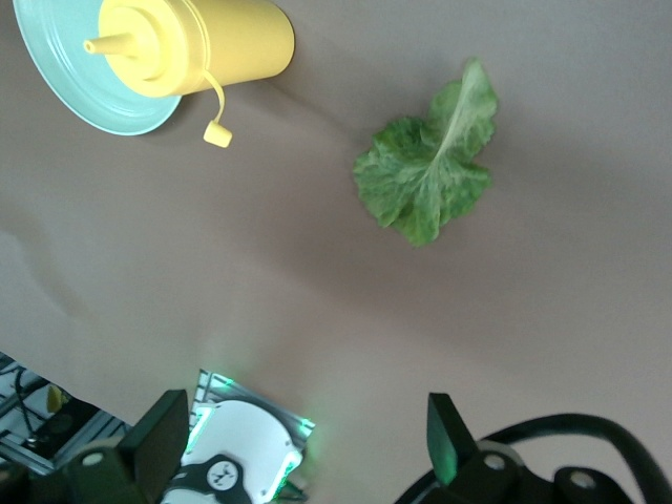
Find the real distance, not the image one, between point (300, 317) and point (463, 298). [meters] approx 0.205 m
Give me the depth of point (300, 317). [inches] Depth: 20.7 in.
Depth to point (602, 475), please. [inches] The camera is 3.8 in from point (602, 475).
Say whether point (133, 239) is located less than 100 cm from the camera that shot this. Yes
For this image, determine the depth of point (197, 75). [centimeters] I'd say 25.4 cm.
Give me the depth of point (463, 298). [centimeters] Around 44.2 cm.
